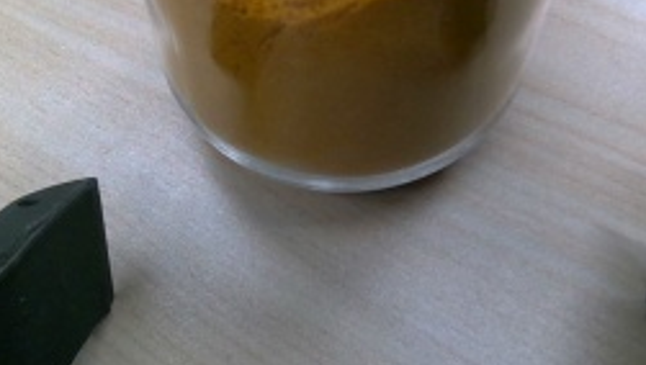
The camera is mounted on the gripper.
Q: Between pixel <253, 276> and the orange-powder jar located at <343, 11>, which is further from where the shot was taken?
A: pixel <253, 276>
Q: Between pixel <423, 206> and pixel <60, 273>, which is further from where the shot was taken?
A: pixel <423, 206>
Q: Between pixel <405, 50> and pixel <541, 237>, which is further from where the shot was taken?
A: pixel <541, 237>
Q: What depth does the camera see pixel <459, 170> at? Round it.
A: 14 centimeters
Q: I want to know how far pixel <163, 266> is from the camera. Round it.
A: 13 centimeters
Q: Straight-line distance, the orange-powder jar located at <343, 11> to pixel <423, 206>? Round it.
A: 6 centimeters
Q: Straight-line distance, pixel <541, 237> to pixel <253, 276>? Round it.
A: 7 centimeters
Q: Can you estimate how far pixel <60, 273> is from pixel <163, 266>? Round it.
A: 5 centimeters
